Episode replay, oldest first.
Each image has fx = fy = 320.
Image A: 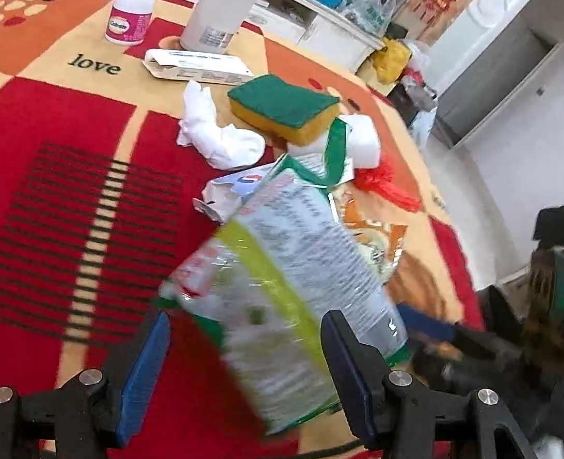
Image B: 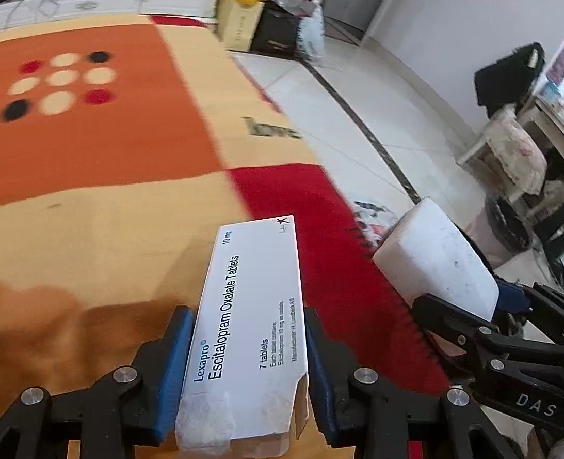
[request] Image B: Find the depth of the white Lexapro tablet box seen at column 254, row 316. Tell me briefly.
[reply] About 107 millimeters from the camera.
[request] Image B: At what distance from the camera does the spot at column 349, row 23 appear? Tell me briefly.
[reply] Roughly 3343 millimeters.
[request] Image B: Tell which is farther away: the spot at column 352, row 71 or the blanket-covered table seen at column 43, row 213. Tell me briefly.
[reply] The spot at column 352, row 71 sits farther back.
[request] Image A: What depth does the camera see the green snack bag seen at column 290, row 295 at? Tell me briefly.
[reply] About 141 millimeters from the camera.
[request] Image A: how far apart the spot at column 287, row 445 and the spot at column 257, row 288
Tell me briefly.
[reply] Just about 106 millimeters.
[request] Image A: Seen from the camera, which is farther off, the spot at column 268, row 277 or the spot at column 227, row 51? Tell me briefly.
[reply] The spot at column 227, row 51 lies farther out.
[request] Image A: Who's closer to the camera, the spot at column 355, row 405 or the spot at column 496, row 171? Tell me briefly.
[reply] That would be the spot at column 355, row 405.
